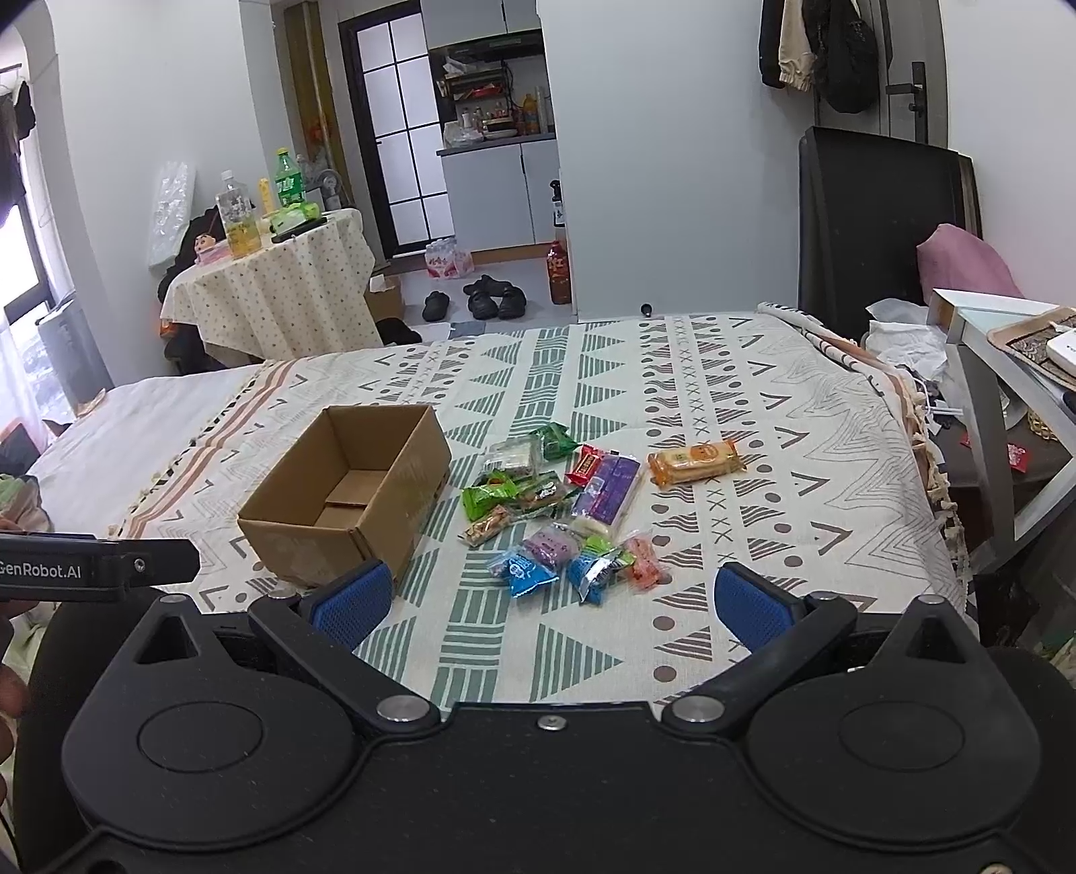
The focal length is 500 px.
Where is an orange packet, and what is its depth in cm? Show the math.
Pixel: (697, 461)
Edge pixels: (650, 473), (737, 452)
Apparent size = √((737 − 650)² + (473 − 452)²) = 89 px
Physical size ≈ 9.6 cm
Depth = focal length × physical size ÷ apparent size = 500 × 9.6 ÷ 89 = 53.9 cm
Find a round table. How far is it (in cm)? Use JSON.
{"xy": [270, 296], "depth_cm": 100.0}
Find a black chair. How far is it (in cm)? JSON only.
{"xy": [881, 229], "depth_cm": 67.2}
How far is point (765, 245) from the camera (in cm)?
158.3
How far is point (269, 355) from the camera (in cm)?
103.8
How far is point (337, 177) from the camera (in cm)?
285.2
